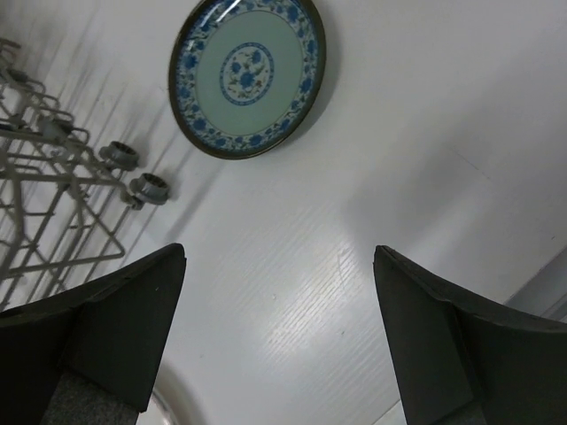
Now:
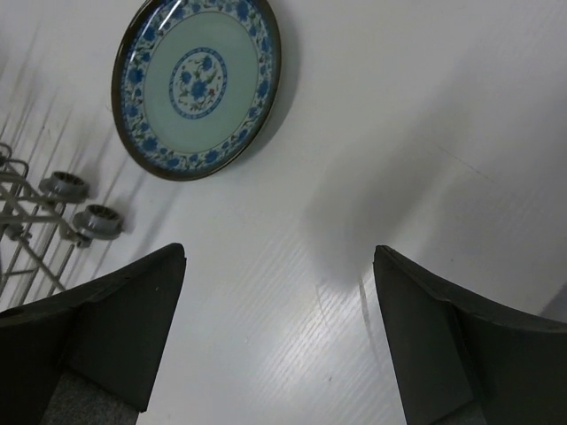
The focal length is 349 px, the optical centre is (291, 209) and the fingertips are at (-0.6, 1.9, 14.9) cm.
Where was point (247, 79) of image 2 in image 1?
[292, 75]
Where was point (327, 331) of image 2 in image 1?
[343, 294]
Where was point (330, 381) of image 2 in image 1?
[343, 334]
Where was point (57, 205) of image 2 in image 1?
[113, 171]
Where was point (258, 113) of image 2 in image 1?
[300, 107]
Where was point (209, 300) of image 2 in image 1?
[243, 263]
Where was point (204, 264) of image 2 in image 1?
[240, 232]
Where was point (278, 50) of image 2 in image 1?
[323, 54]
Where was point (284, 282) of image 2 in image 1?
[311, 252]
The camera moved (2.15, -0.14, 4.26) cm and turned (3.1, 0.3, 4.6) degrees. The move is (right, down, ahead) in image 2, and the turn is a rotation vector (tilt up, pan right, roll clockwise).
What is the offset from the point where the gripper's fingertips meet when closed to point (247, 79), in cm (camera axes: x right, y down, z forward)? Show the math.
Same point in image 1: (292, 75)
Lens distortion: small
With the camera's turn undone = (292, 75) rotated by (-3.1, -0.3, -4.6) degrees = (280, 97)
Disparity in x = 280 − 247 = 33 px
Pixels from centre = 280 − 291 = -11 px
Depth = (focal length × move right − pixels from centre × move ahead) ÷ disparity = (349 × 2.15 − (-11) × 4.26) ÷ 33 = (750.35 − (-46.86)) ÷ 33 = 797.21 ÷ 33 = 24.2 cm
Right of the camera = (x − centre x) × depth ÷ focal length = (247 − 291) × 24.2 ÷ 349 = -3.1 cm
Down from the camera = (y − centre y) × depth ÷ focal length = (79 − 209) × 24.2 ÷ 349 = -9.0 cm
From the fingertips = (right, down, depth) − fingertips = (-3.1, -9.0, 24.2) − (-0.6, 1.9, 14.9) = (-2.5, -10.9, 9.3) cm
Would the fingertips close on that exact spot? no
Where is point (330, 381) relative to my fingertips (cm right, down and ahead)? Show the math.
Same point in image 1: (343, 334)
Lens distortion: small
With the camera's turn undone = (343, 334) rotated by (-3.1, -0.3, -4.6) degrees = (353, 351)
Disparity in y = 351 − 381 = -30 px
Pixels from centre = 351 − 209 = 142 px
Depth = (focal length × move down − pixels from centre × move ahead) ÷ disparity = (349 × (-0.14) − 142 × 4.26) ÷ (-30) = (-48.86 − 604.92) ÷ (-30) = -653.78 ÷ (-30) = 21.8 cm
Right of the camera = (x − centre x) × depth ÷ focal length = (330 − 291) × 21.8 ÷ 349 = 2.4 cm
Down from the camera = (y − centre y) × depth ÷ focal length = (381 − 209) × 21.8 ÷ 349 = 10.7 cm
From the fingertips = (right, down, depth) − fingertips = (2.4, 10.7, 21.8) − (-0.6, 1.9, 14.9) = (3.0, 8.8, 6.9) cm
Would the fingertips close on that exact spot? no
